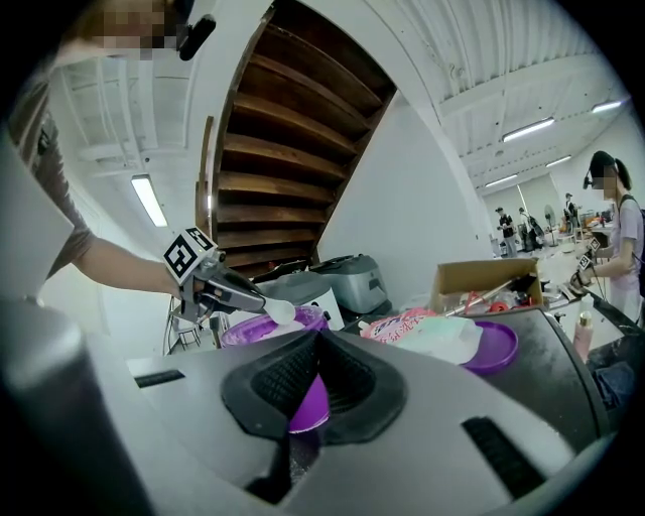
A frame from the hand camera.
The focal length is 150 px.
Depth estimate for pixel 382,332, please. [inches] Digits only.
12.7
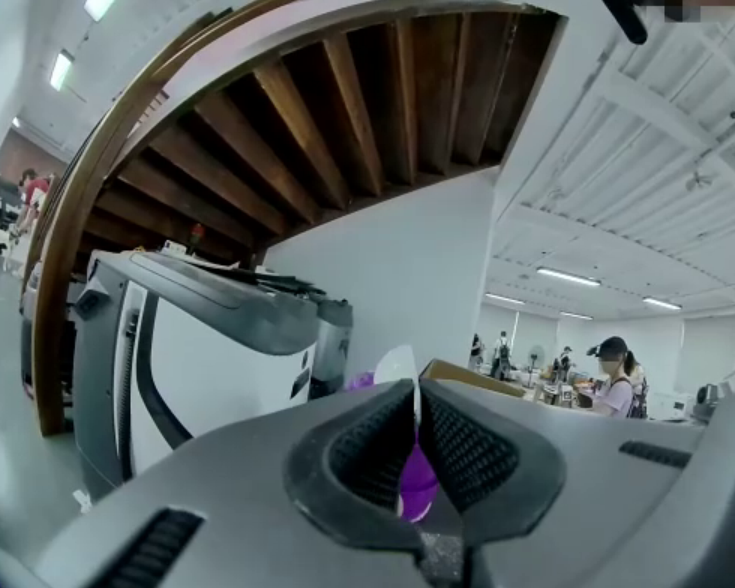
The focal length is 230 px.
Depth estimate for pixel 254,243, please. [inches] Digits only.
71.1
